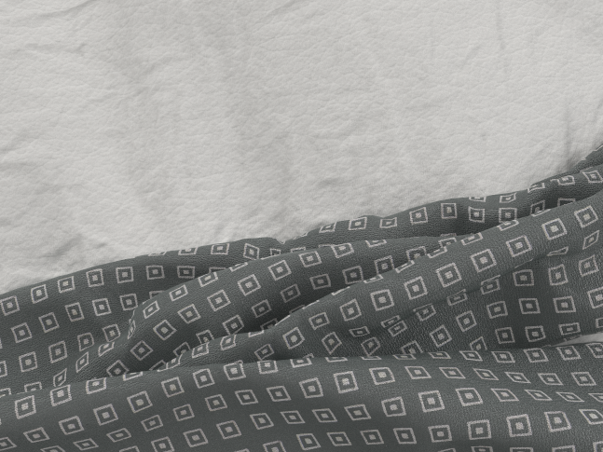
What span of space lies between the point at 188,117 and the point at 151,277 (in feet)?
0.42

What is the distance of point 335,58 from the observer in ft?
2.04

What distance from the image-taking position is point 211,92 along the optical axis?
0.64 meters

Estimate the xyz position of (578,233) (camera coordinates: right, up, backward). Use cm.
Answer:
(17, 0, -52)

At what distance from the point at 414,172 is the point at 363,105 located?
0.06 meters

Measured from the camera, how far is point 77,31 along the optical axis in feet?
2.18

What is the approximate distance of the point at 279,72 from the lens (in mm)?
629

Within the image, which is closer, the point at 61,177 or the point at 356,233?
the point at 356,233

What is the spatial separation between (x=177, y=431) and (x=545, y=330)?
0.82ft

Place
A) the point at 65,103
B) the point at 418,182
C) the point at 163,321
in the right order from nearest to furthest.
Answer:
the point at 163,321
the point at 418,182
the point at 65,103

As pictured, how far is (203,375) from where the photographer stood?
51cm

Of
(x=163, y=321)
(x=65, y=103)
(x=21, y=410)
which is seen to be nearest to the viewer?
(x=21, y=410)

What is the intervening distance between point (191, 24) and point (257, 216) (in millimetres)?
163

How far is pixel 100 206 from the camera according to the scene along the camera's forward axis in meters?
0.62

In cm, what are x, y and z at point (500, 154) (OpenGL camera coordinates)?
(14, 5, -60)

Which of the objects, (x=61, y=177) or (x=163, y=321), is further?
(x=61, y=177)

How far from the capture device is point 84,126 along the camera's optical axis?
639 millimetres

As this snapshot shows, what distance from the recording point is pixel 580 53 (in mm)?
641

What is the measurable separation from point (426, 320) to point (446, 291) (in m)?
0.04

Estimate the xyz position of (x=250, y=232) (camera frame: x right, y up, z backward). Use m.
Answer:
(-0.04, 0.00, -0.62)

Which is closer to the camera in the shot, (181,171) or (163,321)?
(163,321)

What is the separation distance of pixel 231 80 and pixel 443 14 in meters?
0.17

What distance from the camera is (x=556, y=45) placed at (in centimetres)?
64
